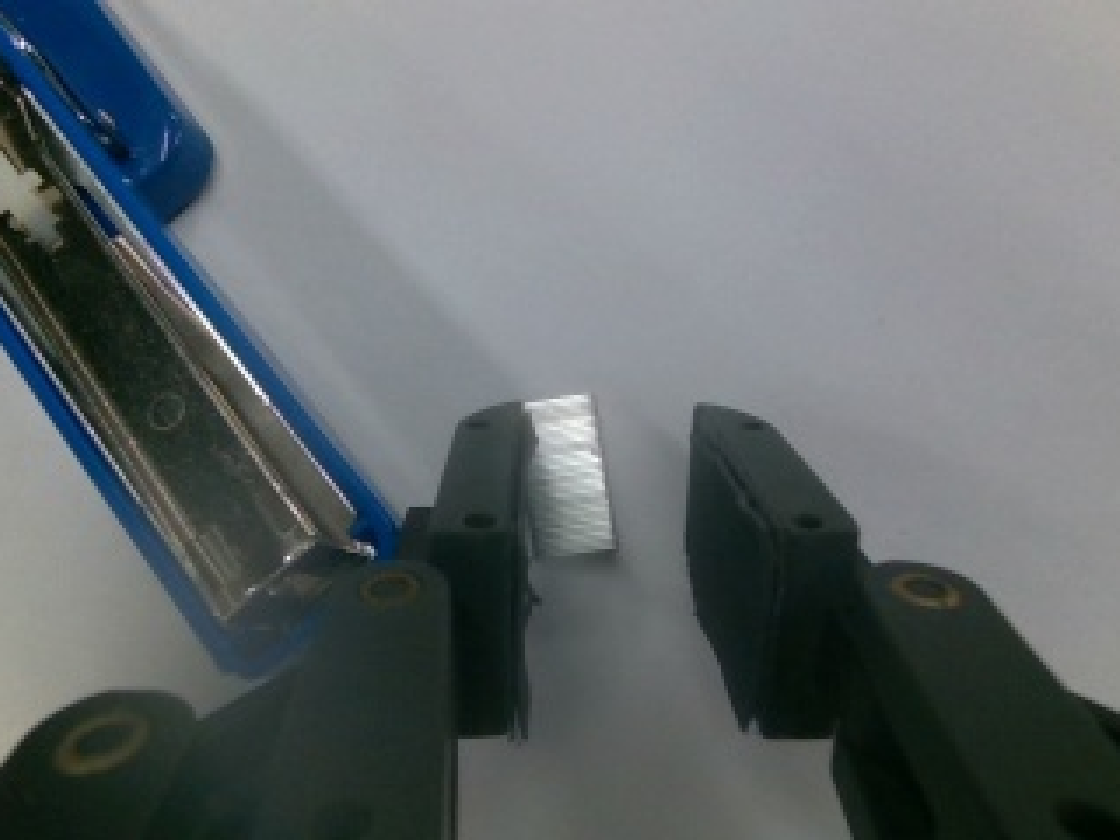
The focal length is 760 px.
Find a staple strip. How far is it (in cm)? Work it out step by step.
Position in the image: (575, 474)
Opposite edges: (561, 396), (575, 553)
Size in the image = √((575 - 561)² + (553 - 396)²) = 158 px
Physical size ≈ 2.5 cm
Depth = focal length · physical size / size in the image = 760 · 2.5 / 158 = 12.0 cm
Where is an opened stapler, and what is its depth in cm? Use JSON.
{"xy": [134, 379], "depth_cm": 9.2}
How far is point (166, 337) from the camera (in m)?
0.093
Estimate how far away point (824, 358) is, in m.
0.122
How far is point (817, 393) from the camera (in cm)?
12.1
